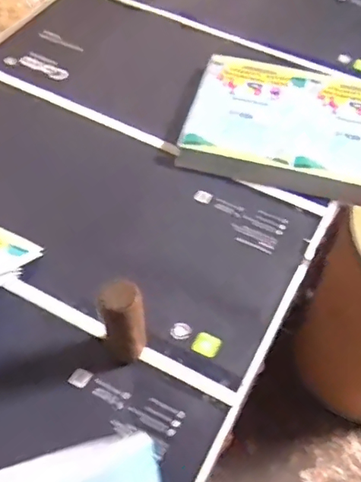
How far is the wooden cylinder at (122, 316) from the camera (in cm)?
52.0
